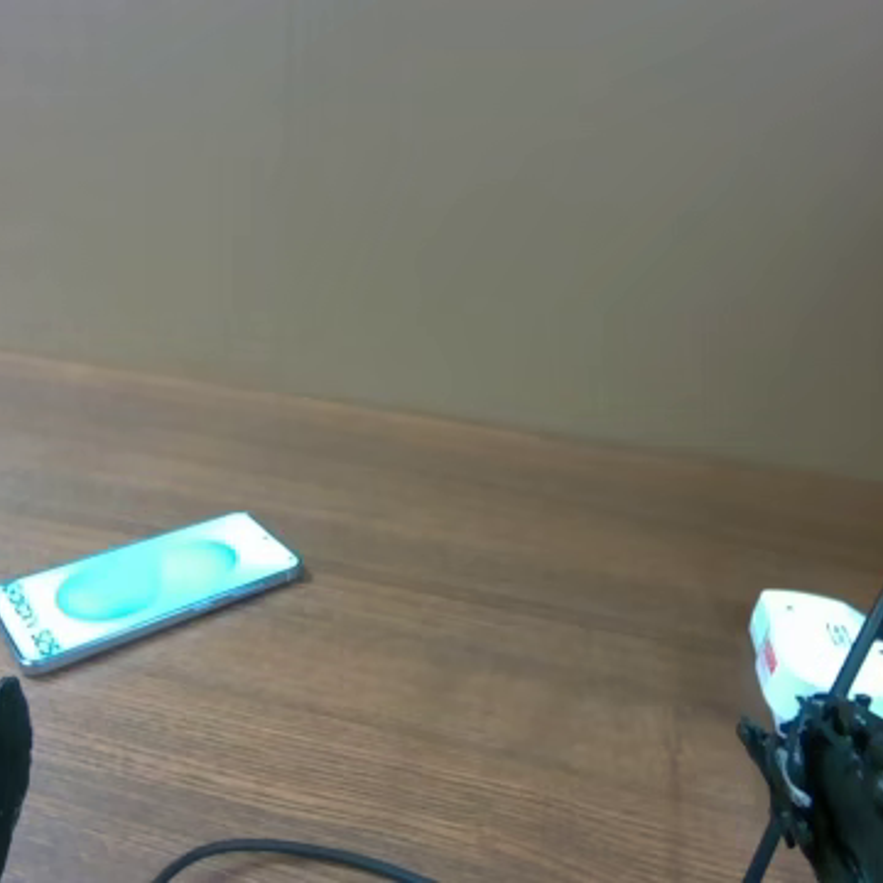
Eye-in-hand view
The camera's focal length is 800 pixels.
1. Fingertips: closer than 7.2 in to the phone located at [96, 602]? Return a boolean.
false
